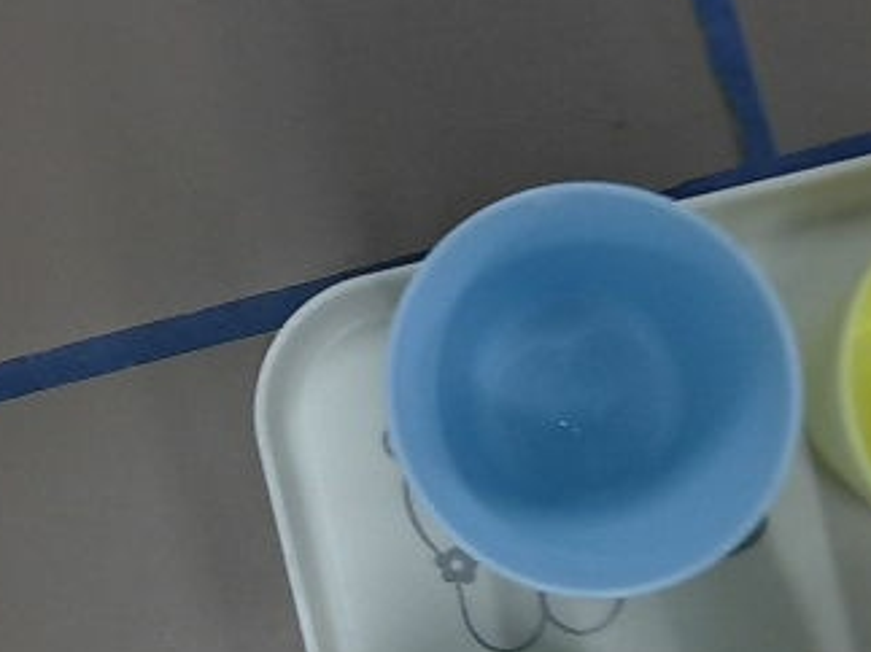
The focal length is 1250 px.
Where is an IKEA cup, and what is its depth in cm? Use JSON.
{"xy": [591, 362], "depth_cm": 29.8}
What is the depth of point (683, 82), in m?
0.313
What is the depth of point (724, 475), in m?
0.241
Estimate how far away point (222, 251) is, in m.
0.318
